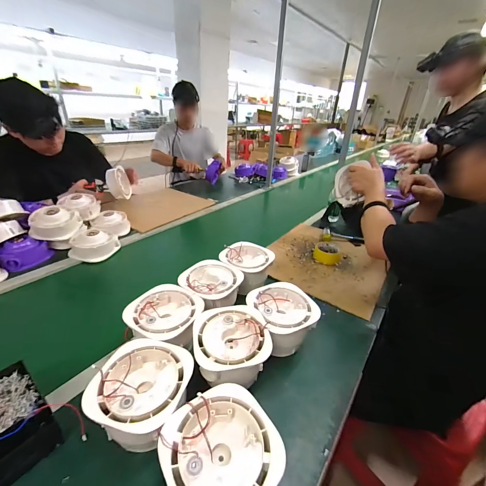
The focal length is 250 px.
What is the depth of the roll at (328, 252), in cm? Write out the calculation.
Opposite edges: (312, 255), (340, 255)
True span ≈ 10.0 cm
Apparent span = 340 − 312 = 28 px
Distance = focal length × true span / apparent span = 250 × 10.0 / 28 = 89.3 cm
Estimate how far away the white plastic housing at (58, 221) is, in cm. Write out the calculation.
Opposite edges: (28, 224), (83, 222)
True span ≈ 18.4 cm
Apparent span = √((83 − 28)² + (224 − 222)²) = 55 px
Distance = focal length × true span / apparent span = 250 × 18.4 / 55 = 83.6 cm
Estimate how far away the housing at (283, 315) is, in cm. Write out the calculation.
Opposite edges: (260, 287), (293, 354)
True span ≈ 16.8 cm
Apparent span = √((293 − 260)² + (354 − 287)²) = 75 px
Distance = focal length × true span / apparent span = 250 × 16.8 / 75 = 56.0 cm
